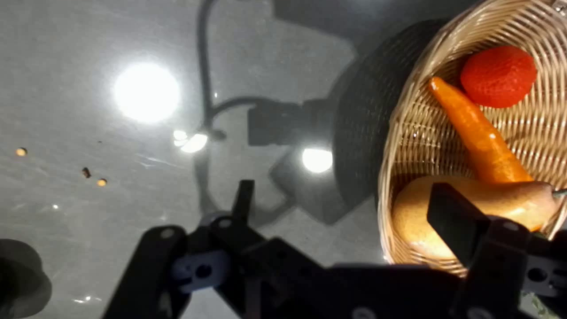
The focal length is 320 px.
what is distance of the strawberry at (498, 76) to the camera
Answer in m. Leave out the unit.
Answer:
0.222
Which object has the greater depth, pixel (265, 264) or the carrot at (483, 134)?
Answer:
carrot at (483, 134)
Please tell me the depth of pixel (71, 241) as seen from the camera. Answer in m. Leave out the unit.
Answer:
0.261
